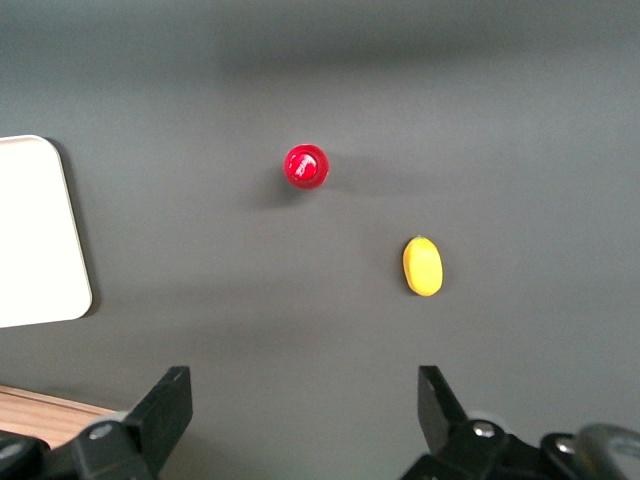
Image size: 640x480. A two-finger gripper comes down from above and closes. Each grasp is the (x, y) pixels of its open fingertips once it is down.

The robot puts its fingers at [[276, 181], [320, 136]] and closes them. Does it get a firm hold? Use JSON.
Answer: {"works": true}

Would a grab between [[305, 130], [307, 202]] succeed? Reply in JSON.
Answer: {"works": true}

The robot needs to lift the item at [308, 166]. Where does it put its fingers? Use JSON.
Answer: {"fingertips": [[288, 191], [324, 141]]}

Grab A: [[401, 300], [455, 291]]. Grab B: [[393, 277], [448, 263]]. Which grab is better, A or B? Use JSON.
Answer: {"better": "B", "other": "slips"}

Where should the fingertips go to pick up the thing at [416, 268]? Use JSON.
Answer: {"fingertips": [[396, 269], [443, 260]]}

